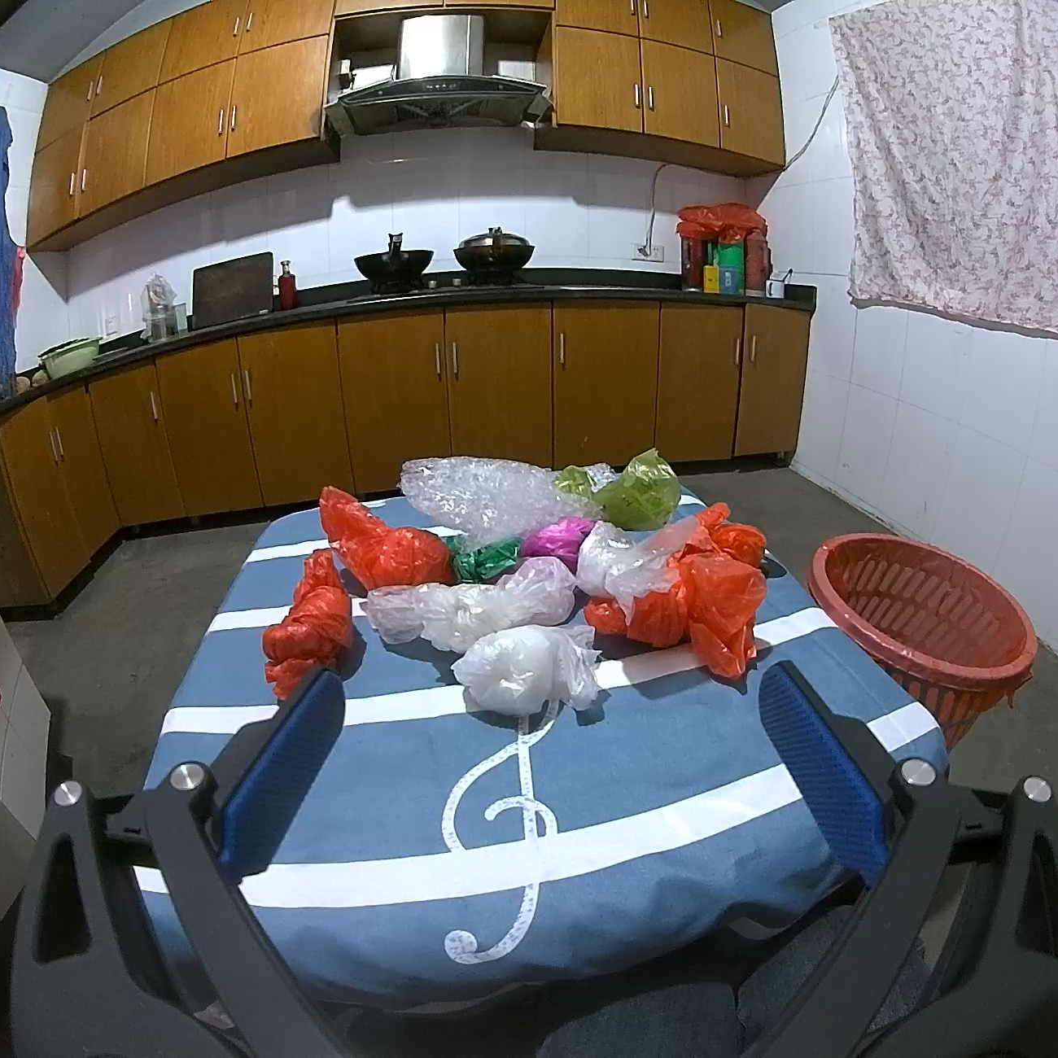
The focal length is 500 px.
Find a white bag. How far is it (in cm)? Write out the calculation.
Position in the image: (529, 671)
Opposite edges: (457, 678), (597, 663)
Apparent size = √((597 - 457)² + (678 - 663)²) = 141 px
Real size ≈ 9.0 cm
Distance from the camera = focal length × real size / apparent size = 500 × 9.0 / 141 = 31.9 cm
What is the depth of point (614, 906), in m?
0.192
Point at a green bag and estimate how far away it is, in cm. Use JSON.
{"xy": [640, 487], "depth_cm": 45.9}
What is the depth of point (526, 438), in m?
1.854
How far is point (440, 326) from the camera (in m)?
1.593
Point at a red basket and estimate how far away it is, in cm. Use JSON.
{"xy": [924, 622], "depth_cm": 52.1}
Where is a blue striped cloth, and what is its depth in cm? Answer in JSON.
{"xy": [413, 772], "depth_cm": 26.8}
